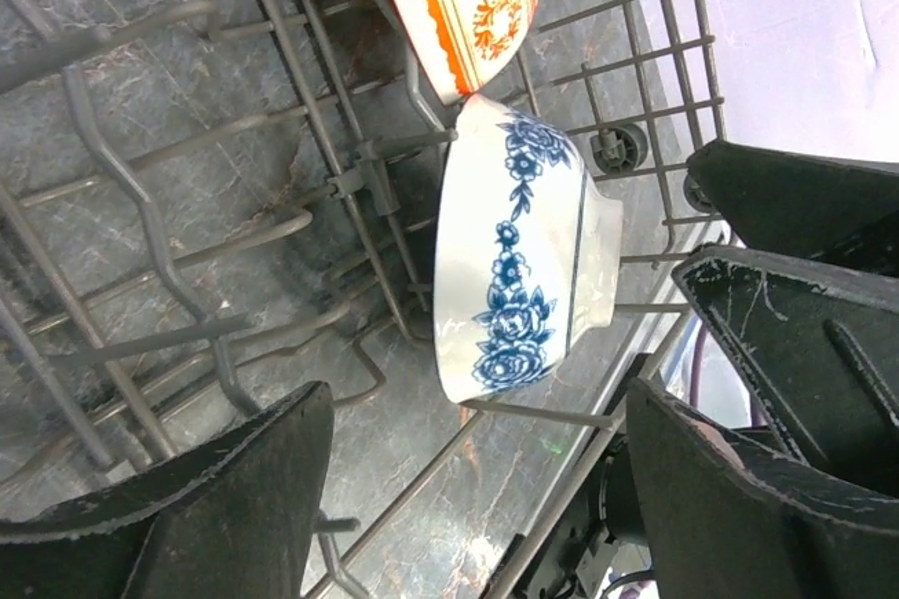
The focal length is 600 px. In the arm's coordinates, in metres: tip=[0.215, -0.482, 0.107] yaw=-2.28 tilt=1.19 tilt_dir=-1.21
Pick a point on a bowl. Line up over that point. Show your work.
Bowl: at (529, 222)
Where the gripper would land: (273, 386)
Error right in the picture ≈ 0.034 m
Error up in the picture ≈ 0.051 m
Picture right, in the arm's axes = (cos(yaw), sin(yaw)) = (cos(-2.28), sin(-2.28)) = (-0.651, -0.759)
Picture up, in the arm's axes = (-sin(yaw), cos(yaw)) = (0.759, -0.651)
Move = error right · picture right + error up · picture up = 0.034 · (-0.651, -0.759) + 0.051 · (0.759, -0.651) = (0.017, -0.059) m
Target = tip + move = (0.215, -0.482) + (0.017, -0.059) = (0.232, -0.541) m
Length of the move = √(0.017² + (-0.059)²) = 0.061 m
Lined up already (within 0.02 m)? 0.061 ≥ 0.02, so no
